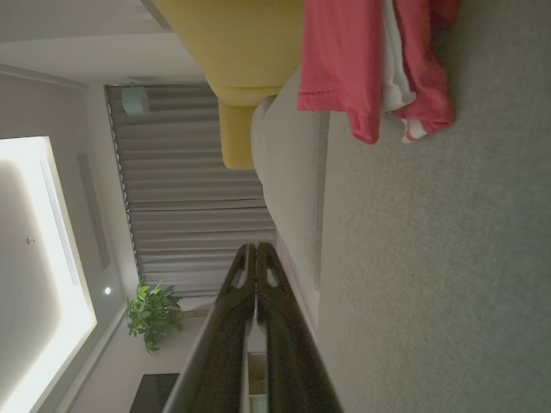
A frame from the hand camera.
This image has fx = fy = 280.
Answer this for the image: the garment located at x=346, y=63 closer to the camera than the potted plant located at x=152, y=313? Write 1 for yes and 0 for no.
1
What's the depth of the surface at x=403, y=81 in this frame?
around 0.164 meters
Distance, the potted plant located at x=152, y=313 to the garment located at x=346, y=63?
around 3.563 meters
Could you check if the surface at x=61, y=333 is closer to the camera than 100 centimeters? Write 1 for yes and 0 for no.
0
